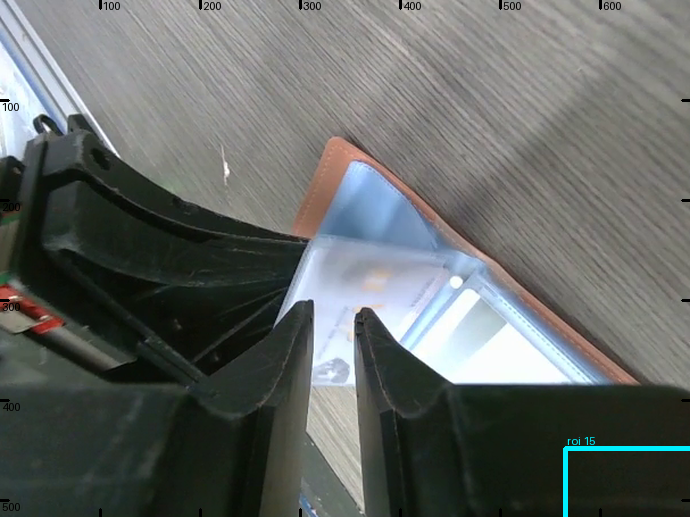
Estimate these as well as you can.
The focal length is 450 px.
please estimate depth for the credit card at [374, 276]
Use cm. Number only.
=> 17.1
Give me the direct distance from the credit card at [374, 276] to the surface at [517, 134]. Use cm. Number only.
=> 7.0
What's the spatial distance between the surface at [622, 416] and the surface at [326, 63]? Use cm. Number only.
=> 18.2
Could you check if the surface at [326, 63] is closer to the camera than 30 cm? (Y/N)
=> Y
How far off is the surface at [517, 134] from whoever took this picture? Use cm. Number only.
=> 14.4
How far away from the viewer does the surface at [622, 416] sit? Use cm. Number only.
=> 3.3
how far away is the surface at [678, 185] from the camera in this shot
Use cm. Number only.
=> 12.1
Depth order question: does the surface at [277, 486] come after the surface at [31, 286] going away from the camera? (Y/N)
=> N
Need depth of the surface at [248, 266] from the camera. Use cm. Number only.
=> 16.2
